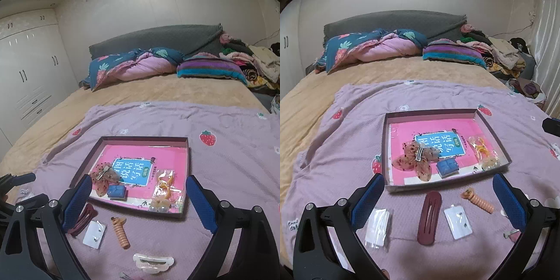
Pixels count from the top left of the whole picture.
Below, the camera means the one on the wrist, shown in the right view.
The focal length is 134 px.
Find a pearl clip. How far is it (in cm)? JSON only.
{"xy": [491, 162], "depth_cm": 30.4}
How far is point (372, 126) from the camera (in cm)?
36.2
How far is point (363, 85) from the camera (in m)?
0.534
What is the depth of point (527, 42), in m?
1.314
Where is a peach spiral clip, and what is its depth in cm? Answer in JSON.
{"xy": [478, 199], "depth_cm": 24.8}
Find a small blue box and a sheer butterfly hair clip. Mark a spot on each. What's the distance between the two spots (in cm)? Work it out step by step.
Small blue box: at (448, 168), depth ≈ 28.4 cm
Sheer butterfly hair clip: at (414, 160), depth ≈ 28.7 cm
Difference in the image plane ≈ 7.5 cm
Depth difference = 28.7 − 28.4 = 0.3 cm
Straight-line distance = √(difference in the image plane² + depth difference²) = √(7.5² + 0.3²) = 7.5 cm
